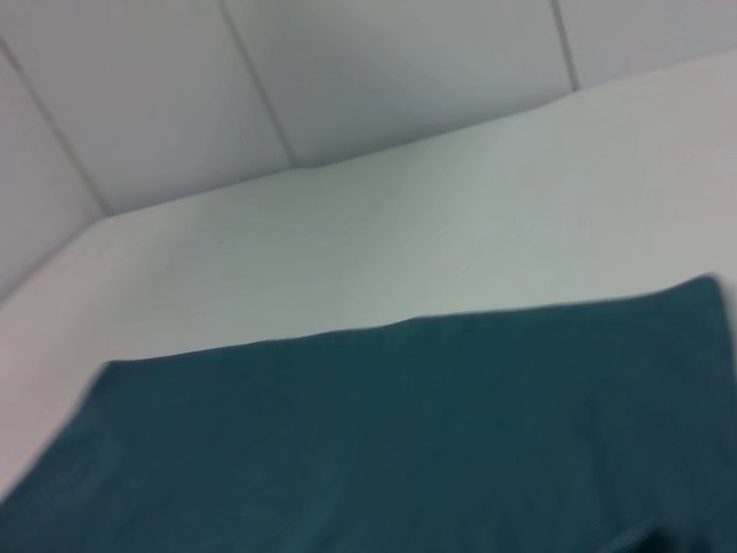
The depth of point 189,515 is 17.5 inches.
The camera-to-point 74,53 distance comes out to 38.9 inches.
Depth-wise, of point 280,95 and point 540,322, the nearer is point 540,322.
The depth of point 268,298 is 26.3 inches.
